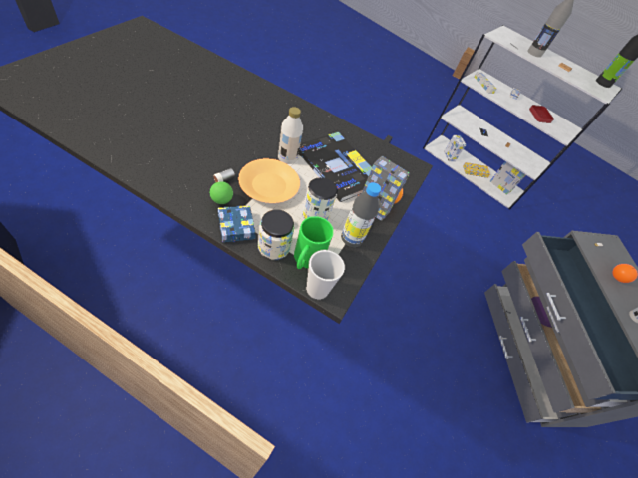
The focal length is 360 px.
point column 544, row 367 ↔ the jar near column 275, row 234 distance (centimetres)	144
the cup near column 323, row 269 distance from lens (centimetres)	82
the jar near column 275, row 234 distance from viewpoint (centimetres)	78
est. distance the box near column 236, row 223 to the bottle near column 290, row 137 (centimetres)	29
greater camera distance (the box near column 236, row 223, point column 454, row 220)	point column 454, row 220
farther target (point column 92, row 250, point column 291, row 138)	point column 92, row 250
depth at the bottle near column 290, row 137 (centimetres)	98
